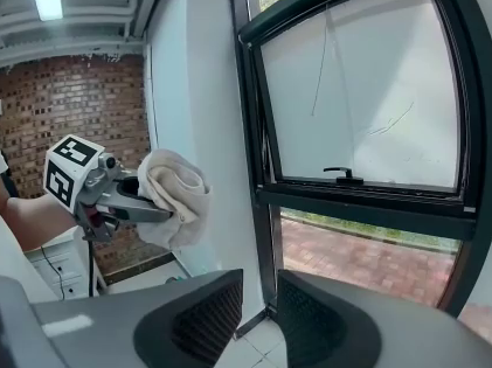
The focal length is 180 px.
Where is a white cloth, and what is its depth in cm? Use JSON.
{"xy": [170, 181], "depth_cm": 20.8}
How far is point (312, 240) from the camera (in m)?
1.959
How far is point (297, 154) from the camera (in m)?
0.798
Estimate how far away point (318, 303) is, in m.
0.070
